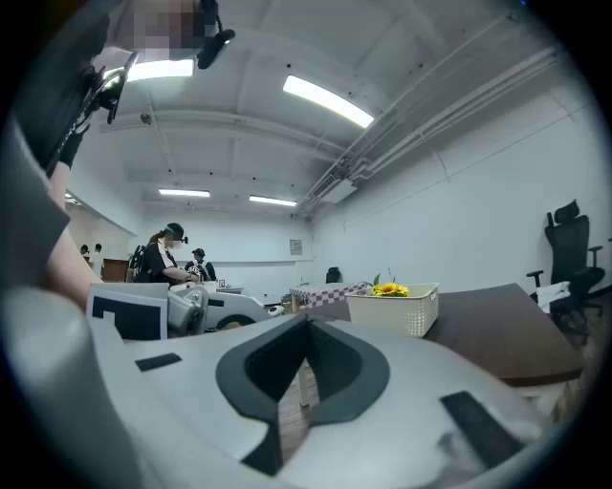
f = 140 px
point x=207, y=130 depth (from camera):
1.68 m
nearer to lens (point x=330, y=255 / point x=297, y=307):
point x=297, y=307
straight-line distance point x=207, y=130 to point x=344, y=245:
3.73 m
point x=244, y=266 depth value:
4.02 m
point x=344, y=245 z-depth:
3.67 m
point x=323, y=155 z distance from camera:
2.57 m
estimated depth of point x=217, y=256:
3.71 m
